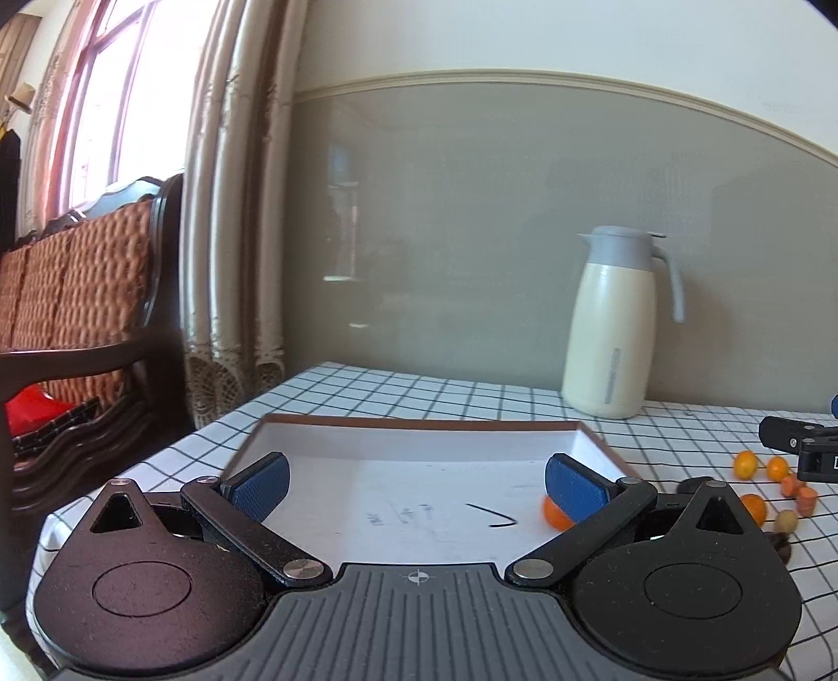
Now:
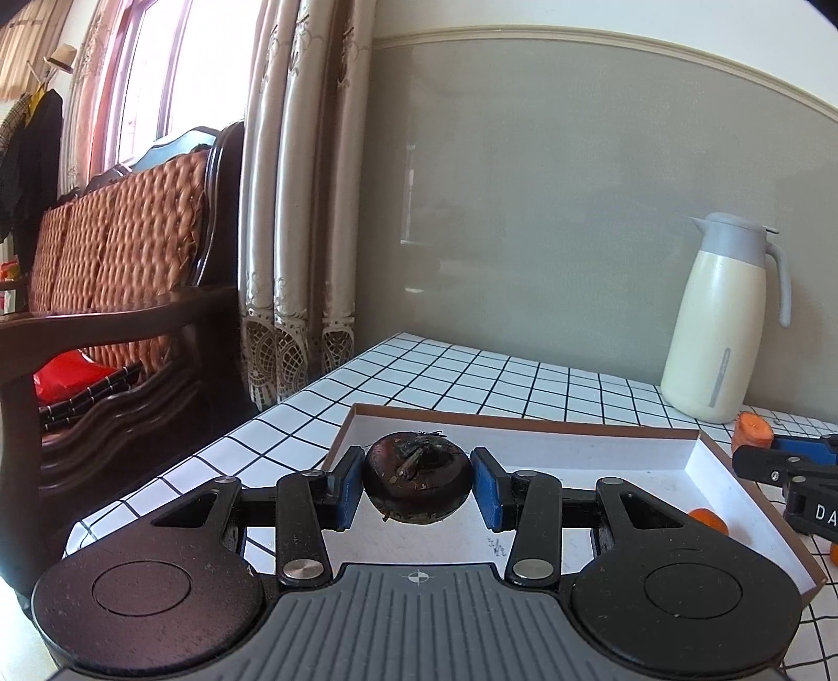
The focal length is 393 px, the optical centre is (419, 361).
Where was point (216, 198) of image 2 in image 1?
[160, 245]
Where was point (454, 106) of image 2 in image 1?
[365, 152]
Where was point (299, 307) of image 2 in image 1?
[233, 342]
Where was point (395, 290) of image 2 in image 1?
[320, 325]
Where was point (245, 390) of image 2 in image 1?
[191, 420]
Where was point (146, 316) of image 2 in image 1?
[101, 352]
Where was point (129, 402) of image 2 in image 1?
[89, 433]
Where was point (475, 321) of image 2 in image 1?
[390, 347]
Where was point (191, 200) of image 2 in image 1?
[138, 247]
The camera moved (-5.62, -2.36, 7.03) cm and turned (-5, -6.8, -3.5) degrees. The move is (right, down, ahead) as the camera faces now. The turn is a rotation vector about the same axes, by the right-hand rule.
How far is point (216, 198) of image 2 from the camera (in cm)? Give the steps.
In image 1: (160, 245)
Lens distortion: too large to triangulate
Depth by eye ≈ 60.5 cm
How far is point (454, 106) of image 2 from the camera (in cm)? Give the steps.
In image 1: (365, 152)
Lens distortion: too large to triangulate
Depth by eye ≈ 54.9 cm
